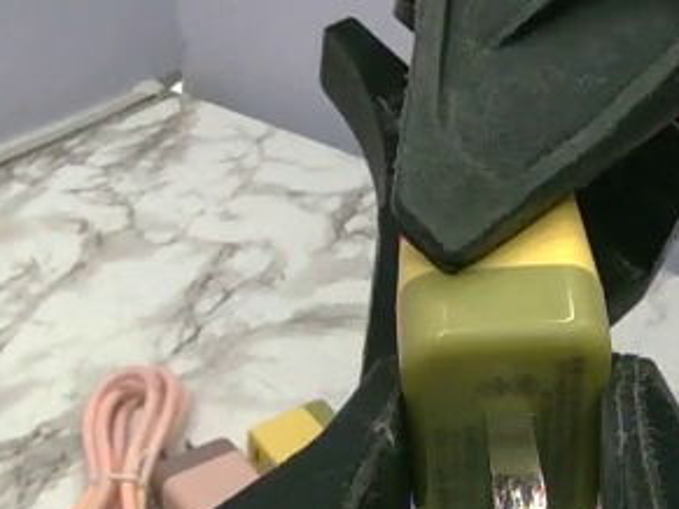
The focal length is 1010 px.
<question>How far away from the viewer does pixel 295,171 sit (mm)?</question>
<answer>832 mm, roughly.</answer>
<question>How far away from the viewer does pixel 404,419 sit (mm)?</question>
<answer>124 mm, roughly.</answer>
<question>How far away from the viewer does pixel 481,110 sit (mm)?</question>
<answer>139 mm, roughly.</answer>
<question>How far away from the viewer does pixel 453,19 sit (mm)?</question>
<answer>149 mm, roughly.</answer>
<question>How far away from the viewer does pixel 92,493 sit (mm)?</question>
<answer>504 mm, roughly.</answer>
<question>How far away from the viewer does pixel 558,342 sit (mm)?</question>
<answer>122 mm, roughly.</answer>
